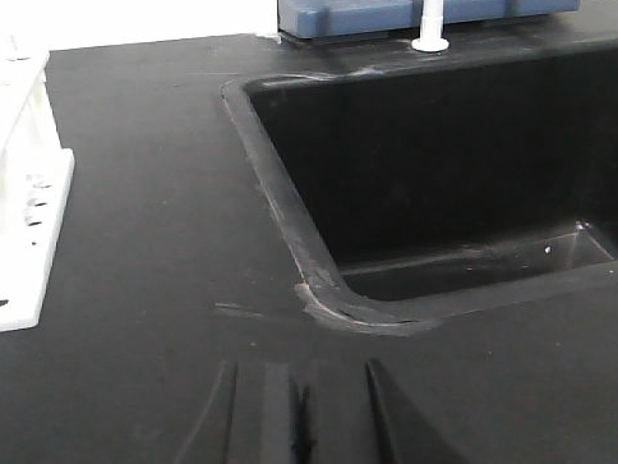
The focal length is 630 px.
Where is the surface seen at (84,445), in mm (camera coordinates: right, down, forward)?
(-102, 98, 287)

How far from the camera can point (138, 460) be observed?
28.0cm

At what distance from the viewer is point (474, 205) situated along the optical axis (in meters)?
0.840

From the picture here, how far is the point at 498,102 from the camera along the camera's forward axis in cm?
77.6

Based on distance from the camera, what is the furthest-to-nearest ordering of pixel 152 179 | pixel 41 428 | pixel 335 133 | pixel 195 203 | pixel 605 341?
pixel 335 133
pixel 152 179
pixel 195 203
pixel 605 341
pixel 41 428

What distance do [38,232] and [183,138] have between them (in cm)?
19.6

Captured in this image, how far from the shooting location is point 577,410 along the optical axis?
0.978 feet

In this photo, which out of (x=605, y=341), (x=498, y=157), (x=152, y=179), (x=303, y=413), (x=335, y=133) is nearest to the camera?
(x=303, y=413)

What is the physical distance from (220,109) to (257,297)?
31.6 cm

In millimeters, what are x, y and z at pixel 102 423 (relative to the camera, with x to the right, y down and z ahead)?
(-98, 91, 297)

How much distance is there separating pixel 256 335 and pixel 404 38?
1.868ft

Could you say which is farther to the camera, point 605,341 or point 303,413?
point 605,341

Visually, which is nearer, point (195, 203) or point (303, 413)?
point (303, 413)

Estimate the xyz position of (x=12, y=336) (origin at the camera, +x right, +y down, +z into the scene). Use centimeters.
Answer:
(-16.6, 5.9, 35.1)

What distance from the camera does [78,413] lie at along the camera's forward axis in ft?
0.993

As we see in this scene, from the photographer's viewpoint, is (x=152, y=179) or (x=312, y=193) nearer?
(x=152, y=179)

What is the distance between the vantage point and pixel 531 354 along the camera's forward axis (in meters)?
0.329

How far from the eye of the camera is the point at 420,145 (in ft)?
2.544

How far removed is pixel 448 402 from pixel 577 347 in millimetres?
82

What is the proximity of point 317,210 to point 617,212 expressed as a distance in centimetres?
40.8

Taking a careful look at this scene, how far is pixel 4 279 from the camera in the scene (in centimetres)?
36.7

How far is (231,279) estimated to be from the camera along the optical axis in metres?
0.391
